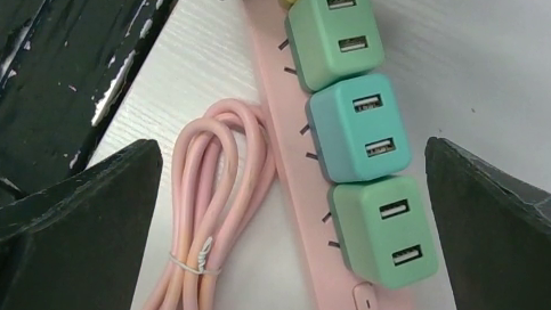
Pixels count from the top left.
**Question:** I want to know the distance between the gripper fingertips and the pink socket strip seen at column 270, row 45. I need it in millimeters. Answer in a sentence.
**Answer:** That's about 94 mm.

